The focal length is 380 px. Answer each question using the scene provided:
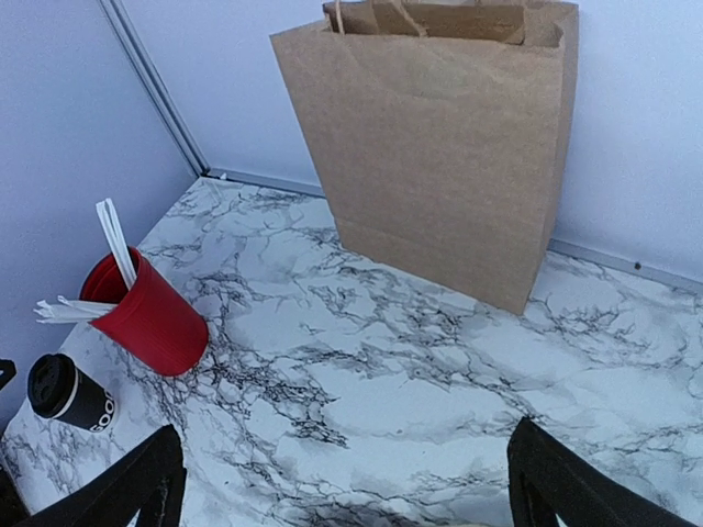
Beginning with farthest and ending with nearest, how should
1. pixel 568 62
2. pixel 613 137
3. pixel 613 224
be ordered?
pixel 613 224
pixel 613 137
pixel 568 62

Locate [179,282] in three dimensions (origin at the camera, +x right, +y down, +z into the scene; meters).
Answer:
(-0.264, 0.036, 0.577)

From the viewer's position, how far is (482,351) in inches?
15.39

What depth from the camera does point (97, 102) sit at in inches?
22.15

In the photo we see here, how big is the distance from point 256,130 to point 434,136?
0.434 meters

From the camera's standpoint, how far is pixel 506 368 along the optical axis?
37.1 cm

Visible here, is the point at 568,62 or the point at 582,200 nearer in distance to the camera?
the point at 568,62

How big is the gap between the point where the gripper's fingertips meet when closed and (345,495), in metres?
0.296

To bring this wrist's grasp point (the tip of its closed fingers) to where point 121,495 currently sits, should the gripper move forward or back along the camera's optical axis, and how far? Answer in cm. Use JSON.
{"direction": "back", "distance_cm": 3.3}

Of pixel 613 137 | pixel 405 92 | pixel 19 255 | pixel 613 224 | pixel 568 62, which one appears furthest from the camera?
pixel 19 255

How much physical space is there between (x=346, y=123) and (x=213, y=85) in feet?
1.253

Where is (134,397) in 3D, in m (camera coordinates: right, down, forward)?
(-0.293, 0.194, 0.456)

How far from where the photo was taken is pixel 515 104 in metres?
0.220

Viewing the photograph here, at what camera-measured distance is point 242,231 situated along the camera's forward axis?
615 mm

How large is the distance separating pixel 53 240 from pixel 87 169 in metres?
0.146

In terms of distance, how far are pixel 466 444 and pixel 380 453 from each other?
87 millimetres

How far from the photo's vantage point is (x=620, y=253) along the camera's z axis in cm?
42.1

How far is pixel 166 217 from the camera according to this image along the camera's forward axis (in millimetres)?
705

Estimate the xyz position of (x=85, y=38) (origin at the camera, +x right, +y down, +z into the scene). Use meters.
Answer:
(-0.467, -0.401, 0.495)

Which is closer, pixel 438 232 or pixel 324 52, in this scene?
pixel 324 52

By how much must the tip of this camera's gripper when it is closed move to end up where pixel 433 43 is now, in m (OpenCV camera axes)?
(0.059, -0.195, 0.124)

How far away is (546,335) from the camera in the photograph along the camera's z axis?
380mm

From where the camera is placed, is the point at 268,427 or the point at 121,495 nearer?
the point at 121,495

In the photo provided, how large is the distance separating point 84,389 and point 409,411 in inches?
15.56

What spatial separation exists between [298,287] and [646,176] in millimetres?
463

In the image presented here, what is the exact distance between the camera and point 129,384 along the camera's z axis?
47.1 cm

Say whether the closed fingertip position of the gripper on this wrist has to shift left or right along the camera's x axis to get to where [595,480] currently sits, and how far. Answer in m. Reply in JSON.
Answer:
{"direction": "right", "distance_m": 0.053}
